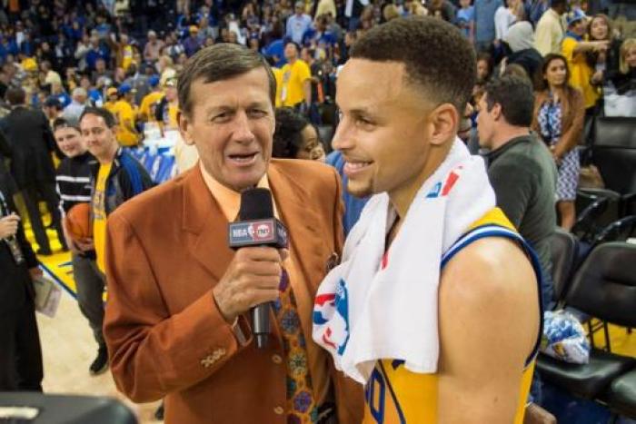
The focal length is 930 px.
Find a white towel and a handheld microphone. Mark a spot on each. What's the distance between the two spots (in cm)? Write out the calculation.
White towel: pixel (405, 275), depth ≈ 160.1 cm
Handheld microphone: pixel (257, 235), depth ≈ 173.5 cm
Difference across the image ≈ 27.2 cm
Depth difference = 173.5 − 160.1 = 13.4 cm
Straight-line distance = √(difference across the image² + depth difference²) = √(27.2² + 13.4²) = 30.3 cm
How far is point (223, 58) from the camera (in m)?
1.936
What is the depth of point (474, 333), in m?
1.513
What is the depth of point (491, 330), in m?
1.504
